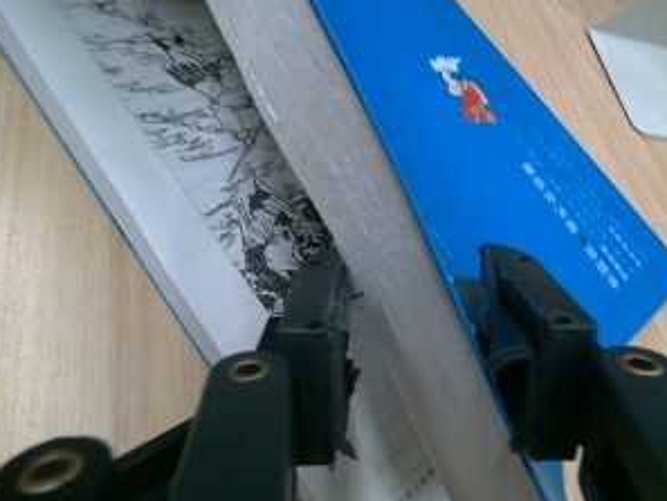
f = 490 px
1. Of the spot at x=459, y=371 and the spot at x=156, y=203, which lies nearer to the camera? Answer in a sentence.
Of the spot at x=459, y=371 and the spot at x=156, y=203, the camera is closer to the spot at x=459, y=371.
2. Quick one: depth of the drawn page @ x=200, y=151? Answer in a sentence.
The distance from the camera to the drawn page @ x=200, y=151 is 0.167 metres.
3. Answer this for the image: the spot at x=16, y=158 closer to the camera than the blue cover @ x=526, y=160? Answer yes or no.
yes
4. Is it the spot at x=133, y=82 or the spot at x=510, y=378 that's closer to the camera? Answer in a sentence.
When the spot at x=133, y=82 and the spot at x=510, y=378 are compared by distance to the camera, the closer is the spot at x=510, y=378.
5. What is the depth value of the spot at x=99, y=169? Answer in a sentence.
The distance between the lens and the spot at x=99, y=169 is 0.157 metres.
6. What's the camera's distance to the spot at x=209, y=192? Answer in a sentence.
The scene depth at the spot at x=209, y=192 is 0.161 metres.
